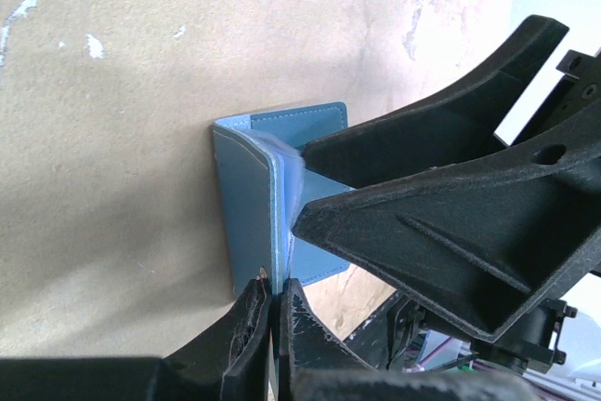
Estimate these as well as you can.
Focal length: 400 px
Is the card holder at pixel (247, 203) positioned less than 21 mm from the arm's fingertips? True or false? False.
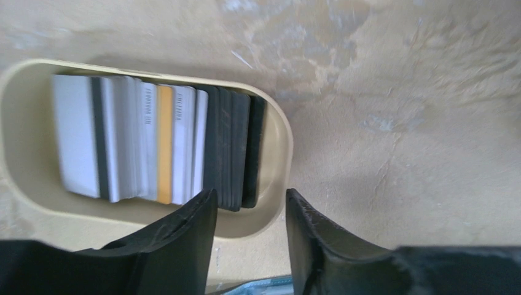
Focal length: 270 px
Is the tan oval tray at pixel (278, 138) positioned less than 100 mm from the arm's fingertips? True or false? True.
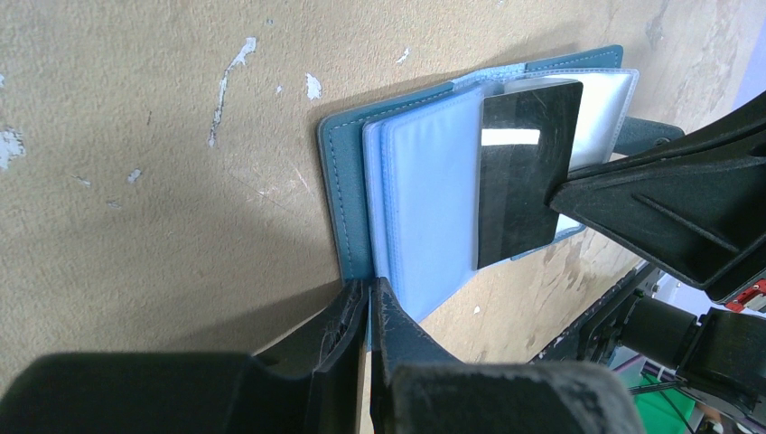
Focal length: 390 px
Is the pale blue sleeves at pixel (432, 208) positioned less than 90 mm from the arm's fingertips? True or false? True.
